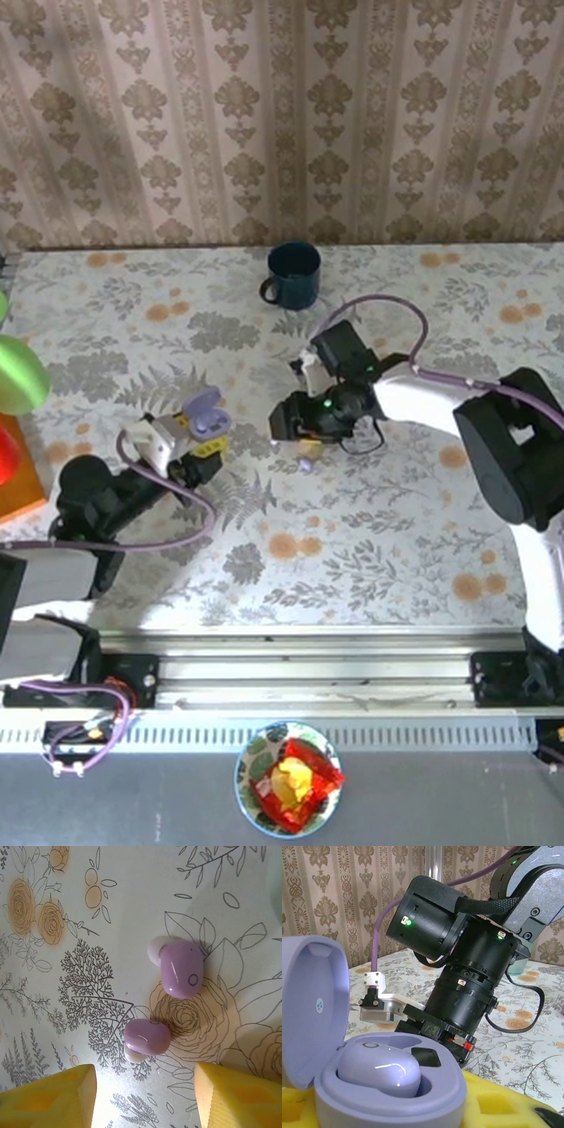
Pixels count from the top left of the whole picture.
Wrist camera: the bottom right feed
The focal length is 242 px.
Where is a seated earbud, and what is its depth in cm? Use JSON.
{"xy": [377, 1071], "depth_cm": 5.5}
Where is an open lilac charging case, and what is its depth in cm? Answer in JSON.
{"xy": [386, 1099], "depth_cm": 4.9}
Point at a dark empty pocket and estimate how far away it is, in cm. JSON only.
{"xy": [404, 1041], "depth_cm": 9.1}
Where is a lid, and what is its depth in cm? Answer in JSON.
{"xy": [282, 1031], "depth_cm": 4.7}
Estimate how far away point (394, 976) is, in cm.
61.1
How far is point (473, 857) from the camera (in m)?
0.73
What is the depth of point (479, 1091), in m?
0.07
